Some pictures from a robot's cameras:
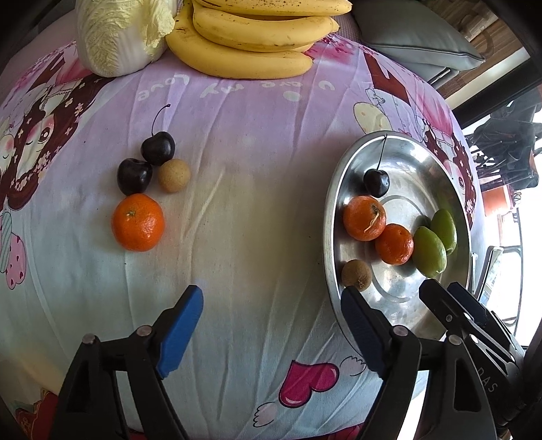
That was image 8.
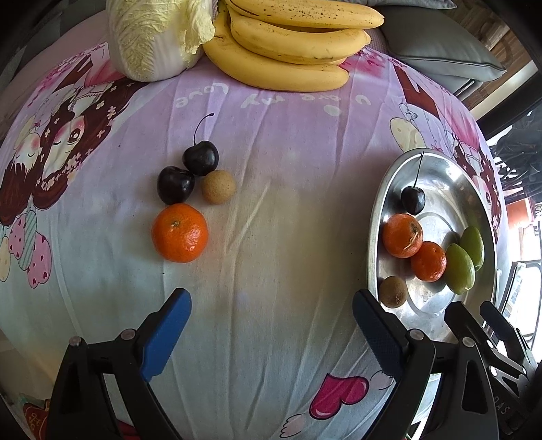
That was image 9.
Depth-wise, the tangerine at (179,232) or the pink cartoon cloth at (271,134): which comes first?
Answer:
tangerine
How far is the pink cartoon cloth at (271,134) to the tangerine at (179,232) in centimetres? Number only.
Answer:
12
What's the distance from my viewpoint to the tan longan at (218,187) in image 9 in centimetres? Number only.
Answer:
14
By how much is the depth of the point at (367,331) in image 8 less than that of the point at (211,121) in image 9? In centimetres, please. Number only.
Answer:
10
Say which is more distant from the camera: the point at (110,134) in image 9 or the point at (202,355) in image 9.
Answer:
point at (110,134) in image 9
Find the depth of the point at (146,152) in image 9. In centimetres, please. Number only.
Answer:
16
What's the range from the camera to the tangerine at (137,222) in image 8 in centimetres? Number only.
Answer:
12
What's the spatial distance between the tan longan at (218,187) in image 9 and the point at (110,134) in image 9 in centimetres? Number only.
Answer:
15
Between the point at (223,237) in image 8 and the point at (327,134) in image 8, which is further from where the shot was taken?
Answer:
point at (327,134) in image 8
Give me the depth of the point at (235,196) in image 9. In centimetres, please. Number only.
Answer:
16
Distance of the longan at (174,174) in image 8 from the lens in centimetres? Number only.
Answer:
14
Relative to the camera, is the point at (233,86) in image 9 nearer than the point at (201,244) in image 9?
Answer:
No.
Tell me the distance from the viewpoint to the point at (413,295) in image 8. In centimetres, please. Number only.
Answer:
18
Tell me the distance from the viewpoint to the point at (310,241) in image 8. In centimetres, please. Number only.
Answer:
17
